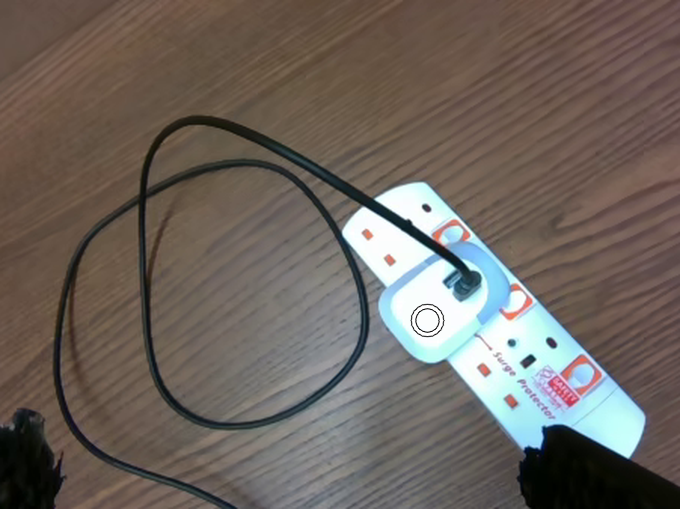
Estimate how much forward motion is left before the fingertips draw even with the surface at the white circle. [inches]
6.2 inches.
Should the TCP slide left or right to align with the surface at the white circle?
Right.
